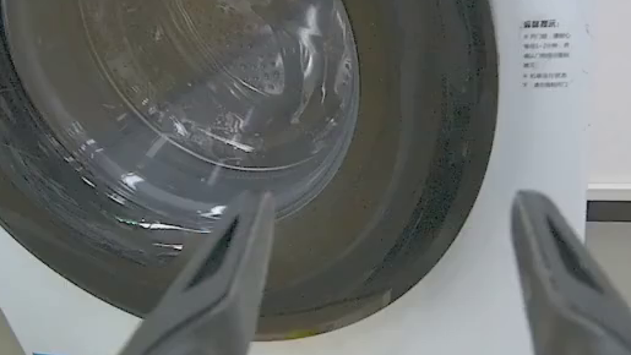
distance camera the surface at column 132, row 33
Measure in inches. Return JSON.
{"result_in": 20.5}
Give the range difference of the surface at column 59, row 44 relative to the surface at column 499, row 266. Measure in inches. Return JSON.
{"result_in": 3.0}
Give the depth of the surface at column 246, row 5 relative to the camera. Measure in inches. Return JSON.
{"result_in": 18.4}
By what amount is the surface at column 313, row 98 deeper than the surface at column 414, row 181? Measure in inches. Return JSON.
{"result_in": 3.1}
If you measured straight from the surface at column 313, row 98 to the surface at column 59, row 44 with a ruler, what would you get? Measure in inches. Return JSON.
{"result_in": 9.1}
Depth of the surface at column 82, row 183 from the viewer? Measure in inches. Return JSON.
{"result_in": 22.1}
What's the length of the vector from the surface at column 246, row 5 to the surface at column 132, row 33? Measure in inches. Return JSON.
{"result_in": 4.4}
